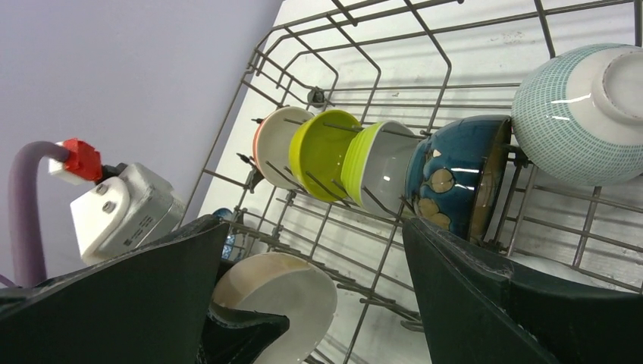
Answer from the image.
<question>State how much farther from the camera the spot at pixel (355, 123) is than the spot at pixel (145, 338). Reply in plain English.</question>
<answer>The spot at pixel (355, 123) is farther by 13.7 inches.</answer>
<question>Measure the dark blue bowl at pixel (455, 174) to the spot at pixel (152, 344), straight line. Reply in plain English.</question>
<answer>It comes to 9.0 inches.</answer>
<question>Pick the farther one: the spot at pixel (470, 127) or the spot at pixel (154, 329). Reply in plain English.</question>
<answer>The spot at pixel (470, 127) lies farther out.</answer>
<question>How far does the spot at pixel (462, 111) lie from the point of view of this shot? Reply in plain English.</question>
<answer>Roughly 16.1 inches from the viewpoint.</answer>
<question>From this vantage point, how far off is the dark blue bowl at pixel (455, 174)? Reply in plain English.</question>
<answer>Looks like 10.0 inches.</answer>
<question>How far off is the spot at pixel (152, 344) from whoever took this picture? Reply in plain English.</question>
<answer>I'd estimate 3.4 inches.</answer>
